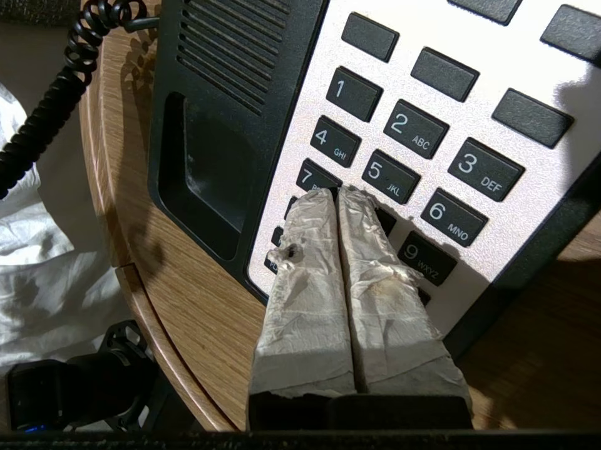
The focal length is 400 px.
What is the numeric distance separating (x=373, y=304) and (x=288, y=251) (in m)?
0.025

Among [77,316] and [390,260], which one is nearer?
[390,260]

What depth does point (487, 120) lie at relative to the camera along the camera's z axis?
0.094 meters

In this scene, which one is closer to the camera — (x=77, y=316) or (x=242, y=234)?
(x=242, y=234)

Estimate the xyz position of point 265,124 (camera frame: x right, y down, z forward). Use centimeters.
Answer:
(-1.1, -3.3, 13.2)

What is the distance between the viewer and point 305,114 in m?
0.123

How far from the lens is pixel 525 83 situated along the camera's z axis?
0.287 ft

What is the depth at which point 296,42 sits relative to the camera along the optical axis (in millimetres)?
116

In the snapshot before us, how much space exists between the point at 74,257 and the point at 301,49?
0.602 metres

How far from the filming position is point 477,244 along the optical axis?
10.4 cm

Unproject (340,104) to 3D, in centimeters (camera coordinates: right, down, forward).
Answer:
(1.1, -3.4, 11.4)

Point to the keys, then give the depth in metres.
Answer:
[416,128], 0.104 metres

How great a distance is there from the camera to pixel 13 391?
0.407m

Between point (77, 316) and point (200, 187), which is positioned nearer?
point (200, 187)

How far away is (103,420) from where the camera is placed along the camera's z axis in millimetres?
521

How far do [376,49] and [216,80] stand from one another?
5.9 cm

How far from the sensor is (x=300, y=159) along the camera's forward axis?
0.130 meters
